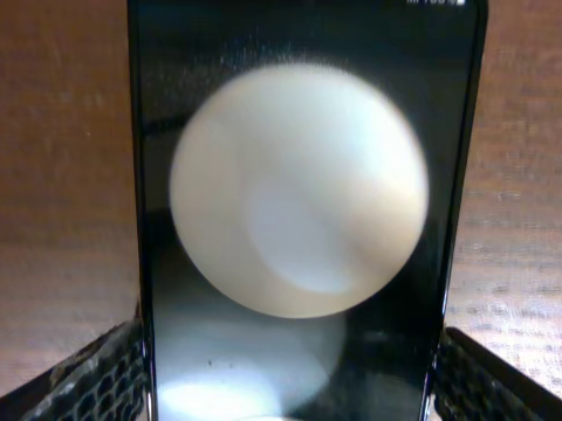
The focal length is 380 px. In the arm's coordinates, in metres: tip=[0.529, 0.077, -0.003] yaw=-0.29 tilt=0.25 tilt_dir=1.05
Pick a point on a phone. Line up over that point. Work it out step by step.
Phone: at (242, 364)
Spot straight below the gripper: (293, 345)
Error right in the image ≈ -0.012 m
Error up in the image ≈ -0.001 m
Image right, in the arm's axes = (cos(yaw), sin(yaw)) = (cos(-0.29), sin(-0.29)) = (0.958, -0.286)
Image up, in the arm's axes = (-sin(yaw), cos(yaw)) = (0.286, 0.958)
Move = error right × image right + error up × image up = -0.012 × (0.958, -0.286) + (-0.001) × (0.286, 0.958) = (-0.012, 0.002) m
Target = tip + move = (0.529, 0.077) + (-0.012, 0.002) = (0.517, 0.079) m
Distance to move = √((-0.012)² + 0.002²) = 0.012 m
Lined up to begin with (within 0.02 m)? 0.012 < 0.02, so yes
